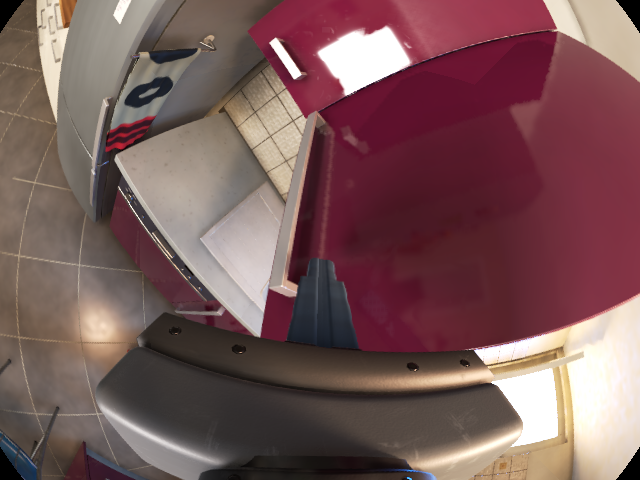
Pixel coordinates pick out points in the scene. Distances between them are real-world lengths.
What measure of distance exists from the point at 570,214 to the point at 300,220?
32.8 centimetres

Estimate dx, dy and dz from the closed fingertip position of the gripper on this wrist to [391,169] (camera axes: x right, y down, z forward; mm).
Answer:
(89, -116, 61)

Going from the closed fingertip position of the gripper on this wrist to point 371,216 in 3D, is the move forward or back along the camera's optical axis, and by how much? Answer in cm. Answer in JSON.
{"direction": "forward", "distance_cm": 4.7}

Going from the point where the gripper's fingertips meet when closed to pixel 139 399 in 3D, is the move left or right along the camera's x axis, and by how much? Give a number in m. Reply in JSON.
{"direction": "left", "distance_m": 0.044}

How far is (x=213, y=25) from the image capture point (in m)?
0.341

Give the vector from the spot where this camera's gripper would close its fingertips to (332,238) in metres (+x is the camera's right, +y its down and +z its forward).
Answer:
(0.015, -0.030, 0.068)

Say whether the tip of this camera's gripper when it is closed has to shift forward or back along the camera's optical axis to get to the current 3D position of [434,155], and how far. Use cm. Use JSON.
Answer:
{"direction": "forward", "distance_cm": 2.9}

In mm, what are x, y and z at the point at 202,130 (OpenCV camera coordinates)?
(-489, -456, 795)

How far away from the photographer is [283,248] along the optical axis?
0.267 m

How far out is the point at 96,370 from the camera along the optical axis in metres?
0.718

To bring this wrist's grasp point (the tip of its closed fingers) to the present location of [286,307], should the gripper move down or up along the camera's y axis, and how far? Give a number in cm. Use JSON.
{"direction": "down", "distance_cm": 5.3}

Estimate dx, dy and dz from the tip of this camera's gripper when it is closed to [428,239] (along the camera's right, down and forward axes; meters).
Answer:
(0.101, -0.029, -0.008)

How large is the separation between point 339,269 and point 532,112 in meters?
0.316

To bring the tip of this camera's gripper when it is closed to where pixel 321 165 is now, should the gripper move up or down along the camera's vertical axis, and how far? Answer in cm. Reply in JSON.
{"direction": "up", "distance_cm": 15.2}

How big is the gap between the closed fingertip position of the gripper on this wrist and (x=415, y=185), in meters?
0.141

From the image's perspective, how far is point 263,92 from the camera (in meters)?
0.814

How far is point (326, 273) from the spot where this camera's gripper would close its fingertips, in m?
0.037

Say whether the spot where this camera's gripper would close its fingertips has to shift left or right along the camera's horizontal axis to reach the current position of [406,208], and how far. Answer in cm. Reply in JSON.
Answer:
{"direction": "right", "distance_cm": 9.1}

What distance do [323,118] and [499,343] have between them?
502mm

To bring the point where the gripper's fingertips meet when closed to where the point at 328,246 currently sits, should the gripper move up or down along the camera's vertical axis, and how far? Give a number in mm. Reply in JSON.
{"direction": "up", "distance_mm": 21}
